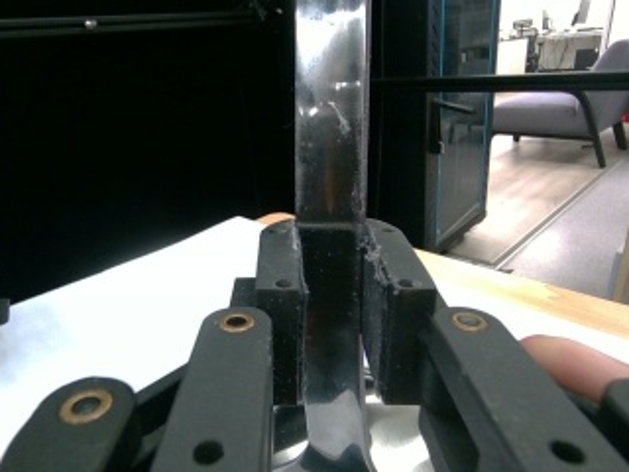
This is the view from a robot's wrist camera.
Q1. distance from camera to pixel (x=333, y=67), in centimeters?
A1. 8.9 centimeters.

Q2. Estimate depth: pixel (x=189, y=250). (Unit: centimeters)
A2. 59.2 centimeters.

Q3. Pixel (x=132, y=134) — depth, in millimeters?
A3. 1227 millimeters.

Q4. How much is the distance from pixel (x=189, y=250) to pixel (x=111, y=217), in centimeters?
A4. 76.8 centimeters.

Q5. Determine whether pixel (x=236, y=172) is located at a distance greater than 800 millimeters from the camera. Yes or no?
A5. Yes.

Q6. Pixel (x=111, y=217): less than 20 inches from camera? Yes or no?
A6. No.

